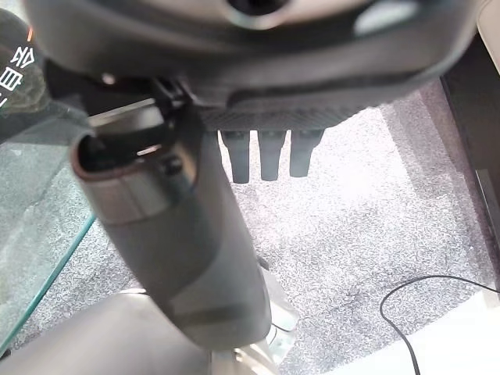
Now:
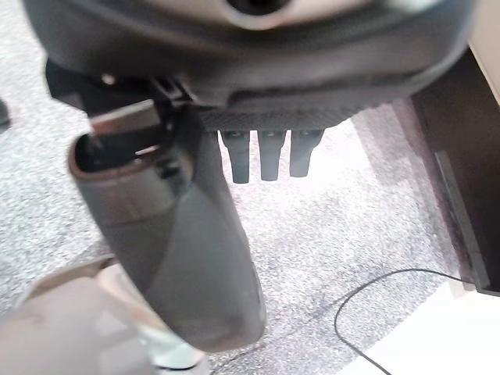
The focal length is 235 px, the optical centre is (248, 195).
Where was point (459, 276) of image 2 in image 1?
[495, 287]
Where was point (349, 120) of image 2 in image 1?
[391, 139]
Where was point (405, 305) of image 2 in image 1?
[436, 307]
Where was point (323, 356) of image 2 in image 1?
[354, 340]
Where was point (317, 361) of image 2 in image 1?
[349, 343]
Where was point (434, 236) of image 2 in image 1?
[471, 248]
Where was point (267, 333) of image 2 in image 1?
[308, 314]
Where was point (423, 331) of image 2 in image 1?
[451, 333]
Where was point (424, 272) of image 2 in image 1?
[458, 280]
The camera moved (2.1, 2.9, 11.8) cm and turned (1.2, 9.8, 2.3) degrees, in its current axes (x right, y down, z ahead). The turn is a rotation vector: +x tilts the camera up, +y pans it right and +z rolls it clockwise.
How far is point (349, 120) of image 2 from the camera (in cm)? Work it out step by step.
Match in image 1: (391, 139)
Lens distortion: small
Without the rotation = (391, 139) rotated by (-1.2, -9.8, -2.3) degrees = (338, 144)
Shift in y = 144 − 120 = 24 px
Pixels from centre = 144 − 195 = -51 px
Depth = (focal length × move down − pixels from centre × move ahead) / shift = (235 × 2.9 − (-51) × 11.8) / 24 = (681.5 − (-601.8)) / 24 = 1283.3 / 24 = 53.5 cm
